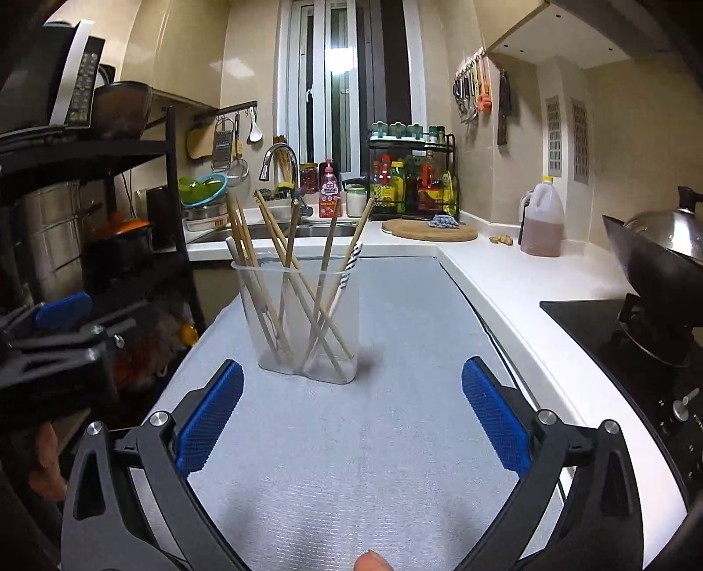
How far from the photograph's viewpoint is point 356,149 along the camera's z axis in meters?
1.251

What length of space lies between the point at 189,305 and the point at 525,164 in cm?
127.8

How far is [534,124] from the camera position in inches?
25.61

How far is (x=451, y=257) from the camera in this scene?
25.15 inches

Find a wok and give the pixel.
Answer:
(659,259)

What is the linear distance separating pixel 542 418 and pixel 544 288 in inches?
20.49

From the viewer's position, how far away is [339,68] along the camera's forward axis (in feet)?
3.553

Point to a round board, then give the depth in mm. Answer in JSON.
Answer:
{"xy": [429, 229], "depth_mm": 878}

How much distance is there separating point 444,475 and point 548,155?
3.248 feet

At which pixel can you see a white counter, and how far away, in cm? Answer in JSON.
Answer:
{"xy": [527, 299], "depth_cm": 41.4}

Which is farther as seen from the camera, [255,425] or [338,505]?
[255,425]

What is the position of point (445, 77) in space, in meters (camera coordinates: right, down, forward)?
(0.471, -1.045, 0.979)

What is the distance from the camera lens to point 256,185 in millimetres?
1245

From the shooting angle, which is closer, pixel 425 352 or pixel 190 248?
pixel 425 352

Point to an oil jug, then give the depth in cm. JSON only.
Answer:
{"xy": [543, 220], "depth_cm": 62.5}

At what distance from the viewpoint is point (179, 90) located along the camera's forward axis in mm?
724

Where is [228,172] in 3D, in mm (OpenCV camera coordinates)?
(-639, -603, 1214)

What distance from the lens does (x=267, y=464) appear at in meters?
0.214

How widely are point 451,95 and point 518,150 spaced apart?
0.543 m

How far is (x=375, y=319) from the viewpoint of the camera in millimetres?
471

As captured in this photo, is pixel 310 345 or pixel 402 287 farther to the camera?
pixel 402 287
